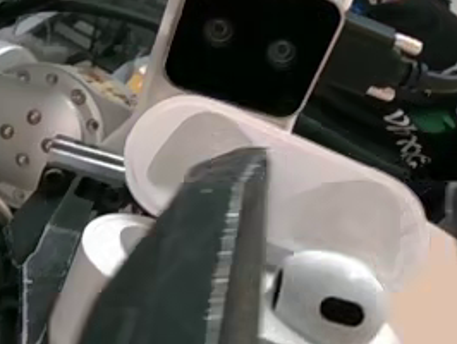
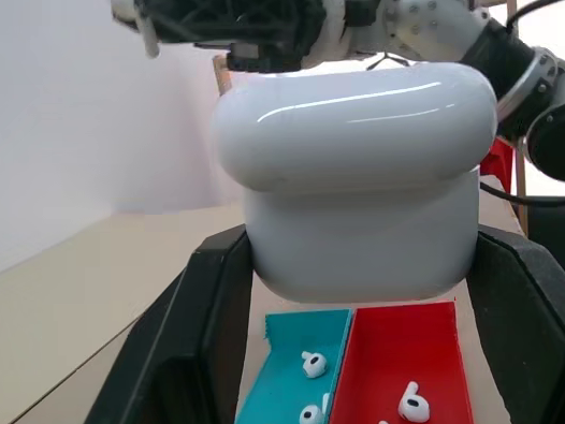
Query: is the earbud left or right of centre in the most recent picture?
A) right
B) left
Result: A) right
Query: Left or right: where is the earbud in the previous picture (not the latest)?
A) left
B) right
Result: B) right
